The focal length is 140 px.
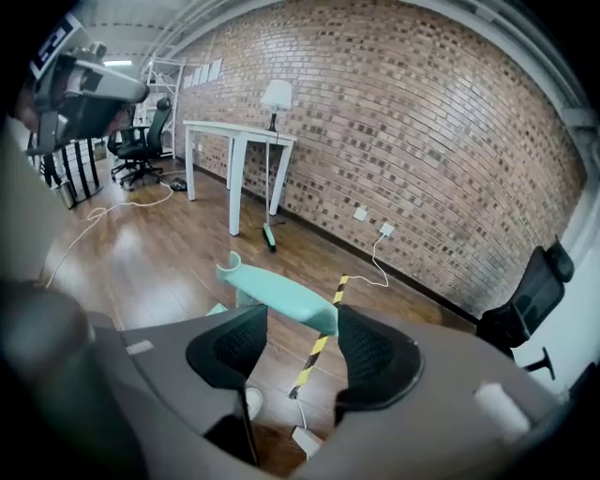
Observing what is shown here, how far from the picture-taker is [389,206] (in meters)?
0.996

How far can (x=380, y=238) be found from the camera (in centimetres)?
113.5

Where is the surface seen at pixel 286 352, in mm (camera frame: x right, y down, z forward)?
(-81, 543, 553)

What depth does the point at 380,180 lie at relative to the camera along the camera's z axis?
0.946 meters

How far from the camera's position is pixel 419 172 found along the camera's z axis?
0.791 meters

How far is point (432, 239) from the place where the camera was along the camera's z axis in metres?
0.923

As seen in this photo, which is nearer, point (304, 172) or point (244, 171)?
point (304, 172)

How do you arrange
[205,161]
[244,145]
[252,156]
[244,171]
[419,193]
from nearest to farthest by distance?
[244,145] → [419,193] → [252,156] → [244,171] → [205,161]

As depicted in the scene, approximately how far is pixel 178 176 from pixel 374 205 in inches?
96.67

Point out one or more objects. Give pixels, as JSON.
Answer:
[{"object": "handle", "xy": [271, 293]}]

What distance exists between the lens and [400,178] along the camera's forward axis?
0.872m

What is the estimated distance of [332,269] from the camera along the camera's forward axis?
107.9cm

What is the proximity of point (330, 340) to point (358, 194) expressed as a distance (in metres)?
1.032

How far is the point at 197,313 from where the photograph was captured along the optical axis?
0.549 meters

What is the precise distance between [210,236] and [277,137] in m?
0.875

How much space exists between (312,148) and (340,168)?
289mm

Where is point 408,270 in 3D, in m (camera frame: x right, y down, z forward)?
(0.978, 0.316, 1.124)
